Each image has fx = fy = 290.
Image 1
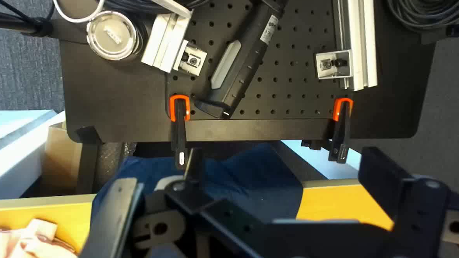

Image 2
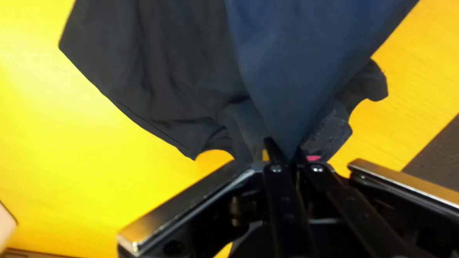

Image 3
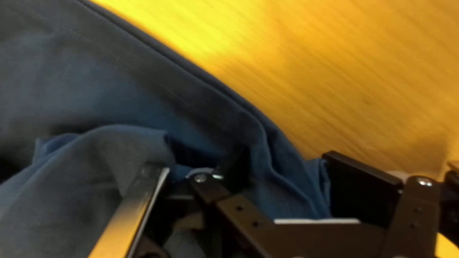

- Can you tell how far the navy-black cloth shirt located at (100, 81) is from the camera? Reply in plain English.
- Around 16.2 cm.
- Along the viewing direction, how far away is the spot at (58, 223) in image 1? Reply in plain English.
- Estimated at 43.7 cm.
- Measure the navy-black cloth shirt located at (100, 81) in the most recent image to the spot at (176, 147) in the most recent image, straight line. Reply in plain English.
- Roughly 5.7 cm.
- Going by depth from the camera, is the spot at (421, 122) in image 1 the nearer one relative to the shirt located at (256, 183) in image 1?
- no
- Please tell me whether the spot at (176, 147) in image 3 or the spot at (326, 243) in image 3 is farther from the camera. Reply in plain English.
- It's the spot at (176, 147) in image 3.
